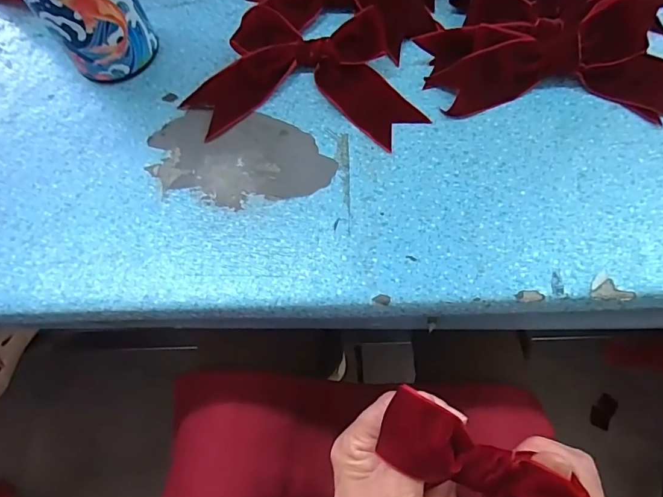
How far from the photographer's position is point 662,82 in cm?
28.9

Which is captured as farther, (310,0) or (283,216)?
(310,0)

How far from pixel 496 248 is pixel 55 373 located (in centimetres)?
99.0

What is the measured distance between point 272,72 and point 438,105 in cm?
12.1

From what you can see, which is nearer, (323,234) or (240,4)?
(323,234)

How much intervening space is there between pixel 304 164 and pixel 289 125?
3.4 centimetres

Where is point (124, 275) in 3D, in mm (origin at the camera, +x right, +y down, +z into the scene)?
(-125, 16, 271)

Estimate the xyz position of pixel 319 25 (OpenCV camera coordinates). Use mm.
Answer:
(-9, -170, 341)

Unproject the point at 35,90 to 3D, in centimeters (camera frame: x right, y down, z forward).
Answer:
(-21.8, -11.7, 33.5)

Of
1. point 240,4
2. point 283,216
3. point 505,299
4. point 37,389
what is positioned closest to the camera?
point 505,299

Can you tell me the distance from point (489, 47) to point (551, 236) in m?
0.134

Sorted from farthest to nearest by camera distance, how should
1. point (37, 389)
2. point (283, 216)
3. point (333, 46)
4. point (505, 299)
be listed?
point (37, 389) > point (333, 46) > point (283, 216) > point (505, 299)

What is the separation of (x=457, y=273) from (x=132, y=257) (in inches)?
7.81

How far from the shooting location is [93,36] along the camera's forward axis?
0.972ft

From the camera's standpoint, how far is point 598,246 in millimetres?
258

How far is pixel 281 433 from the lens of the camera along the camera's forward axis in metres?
0.347

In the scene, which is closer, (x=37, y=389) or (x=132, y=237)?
(x=132, y=237)

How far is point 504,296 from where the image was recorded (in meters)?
0.252

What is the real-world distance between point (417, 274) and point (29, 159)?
0.899 feet

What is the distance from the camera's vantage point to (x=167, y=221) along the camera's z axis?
286 millimetres

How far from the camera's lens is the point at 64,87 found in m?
0.335

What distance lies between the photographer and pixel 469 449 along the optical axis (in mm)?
226

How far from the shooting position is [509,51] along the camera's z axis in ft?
0.964
